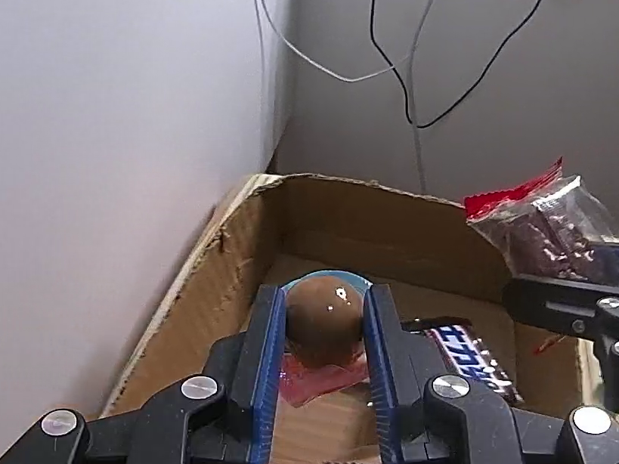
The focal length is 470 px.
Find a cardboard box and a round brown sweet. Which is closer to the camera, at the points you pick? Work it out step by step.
Cardboard box: at (285, 227), depth ~ 28.1 cm
Round brown sweet: at (323, 306), depth ~ 11.4 cm
Compare the depths: 11.4 < 28.1
Closer to the camera: round brown sweet
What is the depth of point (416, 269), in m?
0.27
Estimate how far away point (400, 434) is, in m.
0.07
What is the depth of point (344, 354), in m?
0.11
